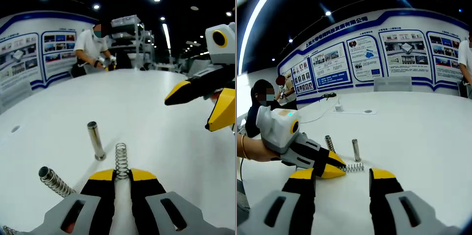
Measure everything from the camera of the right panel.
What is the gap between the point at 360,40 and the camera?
5.909 ft

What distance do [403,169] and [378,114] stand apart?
0.31 meters

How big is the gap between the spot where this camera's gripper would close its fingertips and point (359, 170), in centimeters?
8.9

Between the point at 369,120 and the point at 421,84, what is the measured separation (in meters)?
1.96

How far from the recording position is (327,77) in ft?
8.48

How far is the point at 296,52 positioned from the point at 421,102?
378.3cm

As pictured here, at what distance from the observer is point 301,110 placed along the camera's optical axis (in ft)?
2.62

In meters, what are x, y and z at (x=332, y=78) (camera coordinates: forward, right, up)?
(2.539, -0.569, 1.050)

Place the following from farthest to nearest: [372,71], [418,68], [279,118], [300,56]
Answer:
[300,56]
[372,71]
[418,68]
[279,118]

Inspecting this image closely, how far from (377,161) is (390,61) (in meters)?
2.11

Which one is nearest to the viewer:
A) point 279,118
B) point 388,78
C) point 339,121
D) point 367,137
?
point 279,118

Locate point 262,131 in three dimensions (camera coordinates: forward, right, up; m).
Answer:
(0.112, -0.143, -0.021)

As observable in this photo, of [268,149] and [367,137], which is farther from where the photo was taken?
[367,137]

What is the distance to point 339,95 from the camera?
1.17 metres

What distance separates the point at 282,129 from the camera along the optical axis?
126mm

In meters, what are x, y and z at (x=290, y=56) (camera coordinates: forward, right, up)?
(2.774, -2.305, 2.325)

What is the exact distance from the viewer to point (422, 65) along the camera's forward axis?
151.6 cm

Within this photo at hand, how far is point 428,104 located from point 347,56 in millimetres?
2159

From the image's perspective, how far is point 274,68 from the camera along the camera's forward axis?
129.35 inches

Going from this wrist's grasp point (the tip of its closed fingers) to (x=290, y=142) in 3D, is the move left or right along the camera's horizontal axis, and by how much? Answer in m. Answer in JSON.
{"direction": "left", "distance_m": 0.108}

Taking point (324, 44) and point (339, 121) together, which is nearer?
point (339, 121)

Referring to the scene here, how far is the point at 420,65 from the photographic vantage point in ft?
5.04

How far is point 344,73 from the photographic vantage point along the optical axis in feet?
7.67

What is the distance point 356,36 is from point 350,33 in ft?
0.54

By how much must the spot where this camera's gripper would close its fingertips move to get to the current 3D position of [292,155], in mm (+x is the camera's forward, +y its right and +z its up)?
(27, -99, -2)

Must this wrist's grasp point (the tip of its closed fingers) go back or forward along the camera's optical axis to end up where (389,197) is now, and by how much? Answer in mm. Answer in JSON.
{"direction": "back", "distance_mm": 75}

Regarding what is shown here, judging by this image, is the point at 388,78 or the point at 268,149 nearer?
the point at 268,149
